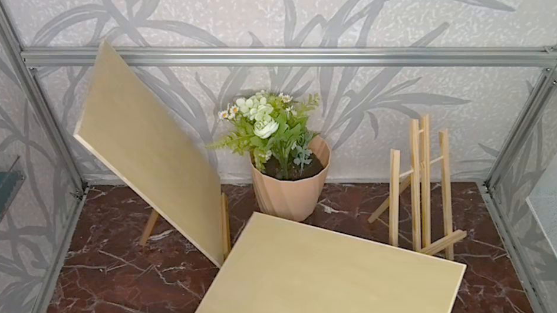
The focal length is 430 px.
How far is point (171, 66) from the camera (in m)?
1.007
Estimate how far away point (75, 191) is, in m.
1.253
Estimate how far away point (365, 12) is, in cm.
91.1
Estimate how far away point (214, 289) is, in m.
0.906
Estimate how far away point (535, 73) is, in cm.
101.0
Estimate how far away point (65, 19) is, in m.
0.918
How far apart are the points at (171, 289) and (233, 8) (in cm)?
63.0
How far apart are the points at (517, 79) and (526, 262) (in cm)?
45.6
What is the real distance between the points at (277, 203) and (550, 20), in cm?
69.9
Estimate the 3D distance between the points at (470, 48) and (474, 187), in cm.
41.6
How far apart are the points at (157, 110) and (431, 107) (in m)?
0.687
